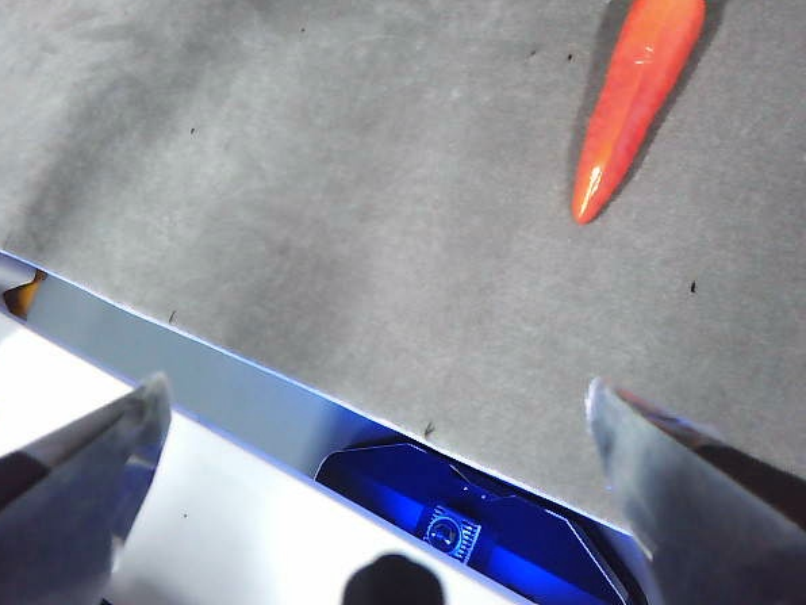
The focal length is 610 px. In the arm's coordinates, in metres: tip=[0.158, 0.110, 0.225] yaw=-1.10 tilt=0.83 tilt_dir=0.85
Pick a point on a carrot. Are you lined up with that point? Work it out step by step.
Carrot: at (641, 91)
Spot straight below the gripper: (534, 473)
Offset right in the image ≈ 0.079 m
Offset up in the image ≈ 0.193 m
Image right, in the arm's axes = (cos(yaw), sin(yaw)) = (cos(-1.10), sin(-1.10)) = (0.454, -0.891)
Image up, in the arm's axes = (-sin(yaw), cos(yaw)) = (0.891, 0.454)
Move = offset right × image right + offset up × image up = 0.079 × (0.454, -0.891) + 0.193 × (0.891, 0.454) = (0.208, 0.017) m
New position = tip + move = (0.158, 0.110) + (0.208, 0.017) = (0.366, 0.127) m
Distance to move = √(0.208² + 0.017²) = 0.209 m
Lined up (within 0.02 m)? 0.209 ≥ 0.02, so no
